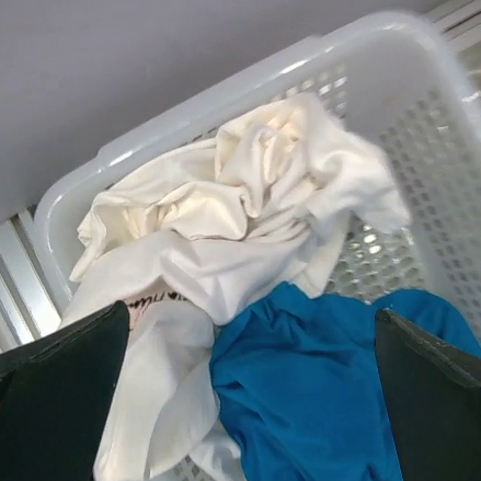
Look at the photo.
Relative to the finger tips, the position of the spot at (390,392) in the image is lower.
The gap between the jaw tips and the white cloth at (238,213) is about 111 mm.
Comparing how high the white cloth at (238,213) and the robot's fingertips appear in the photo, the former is higher.
